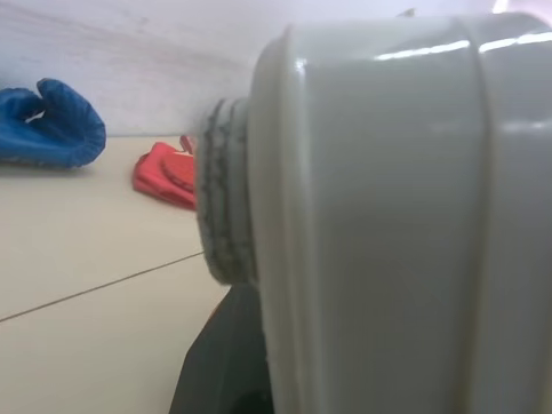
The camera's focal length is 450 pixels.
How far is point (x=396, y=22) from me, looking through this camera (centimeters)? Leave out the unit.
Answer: 6.1
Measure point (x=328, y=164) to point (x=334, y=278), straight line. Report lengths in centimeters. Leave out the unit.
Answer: 1.4
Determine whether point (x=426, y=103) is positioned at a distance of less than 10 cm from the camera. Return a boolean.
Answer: True
